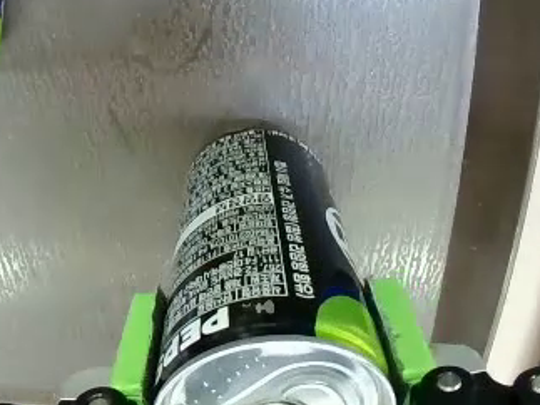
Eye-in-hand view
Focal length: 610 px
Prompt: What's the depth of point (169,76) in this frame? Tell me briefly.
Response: Somewhere near 0.204 m.

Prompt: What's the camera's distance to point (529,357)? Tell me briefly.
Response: About 0.293 m from the camera.

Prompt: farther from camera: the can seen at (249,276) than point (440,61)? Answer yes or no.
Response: no

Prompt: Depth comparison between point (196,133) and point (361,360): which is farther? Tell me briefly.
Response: I'd go with point (196,133).

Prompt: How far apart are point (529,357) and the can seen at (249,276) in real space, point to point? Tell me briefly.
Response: Around 0.229 m, point to point.

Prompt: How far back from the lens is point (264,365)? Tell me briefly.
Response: Point (264,365) sits about 0.107 m away.

